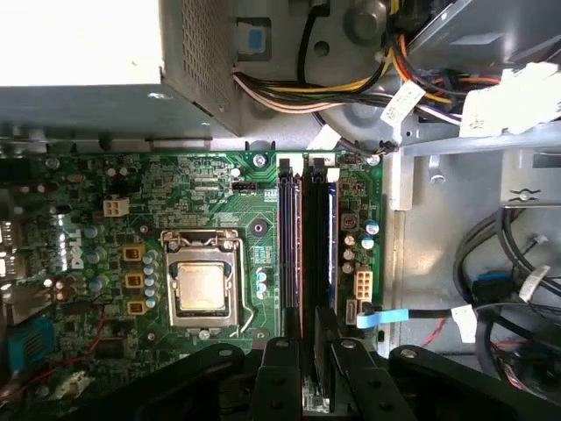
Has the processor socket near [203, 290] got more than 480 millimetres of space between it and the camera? no
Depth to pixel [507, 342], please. roughly 240 millimetres
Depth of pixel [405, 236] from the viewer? roughly 244 millimetres
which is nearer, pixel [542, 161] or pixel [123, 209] pixel [542, 161]
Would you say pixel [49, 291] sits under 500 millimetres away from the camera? yes
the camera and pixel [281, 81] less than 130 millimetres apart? no
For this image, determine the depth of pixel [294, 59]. roughly 220 millimetres
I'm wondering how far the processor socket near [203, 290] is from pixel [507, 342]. roughly 213 millimetres
